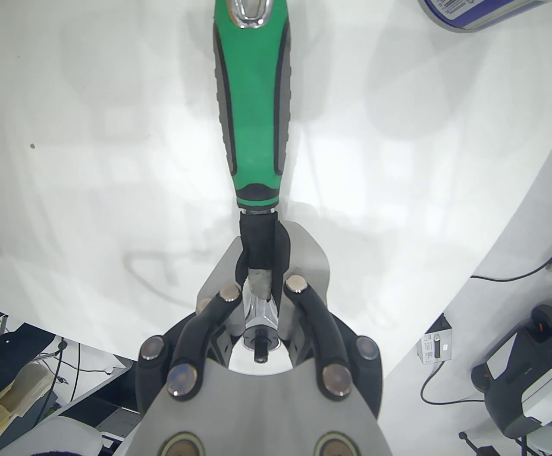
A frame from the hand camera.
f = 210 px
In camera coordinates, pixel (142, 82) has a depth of 104 mm.
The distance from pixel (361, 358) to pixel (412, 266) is 89 mm.
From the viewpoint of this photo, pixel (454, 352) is 911 mm away.
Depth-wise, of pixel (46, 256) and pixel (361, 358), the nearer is pixel (361, 358).
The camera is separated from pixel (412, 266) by 125 mm.
